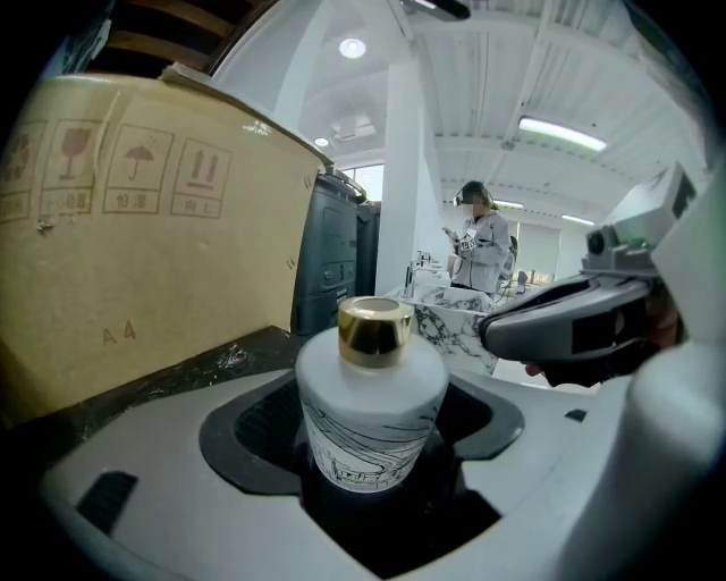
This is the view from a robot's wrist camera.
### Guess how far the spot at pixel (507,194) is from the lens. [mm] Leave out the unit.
3226

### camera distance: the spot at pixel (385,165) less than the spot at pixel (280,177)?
No.

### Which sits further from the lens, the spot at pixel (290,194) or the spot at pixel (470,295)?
spot at pixel (470,295)

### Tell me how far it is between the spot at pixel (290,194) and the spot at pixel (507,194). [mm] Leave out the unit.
5221

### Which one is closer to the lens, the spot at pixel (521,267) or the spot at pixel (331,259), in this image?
spot at pixel (331,259)

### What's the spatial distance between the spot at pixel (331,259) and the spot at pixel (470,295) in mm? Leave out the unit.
762

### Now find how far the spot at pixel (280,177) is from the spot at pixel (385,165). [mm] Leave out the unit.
1127

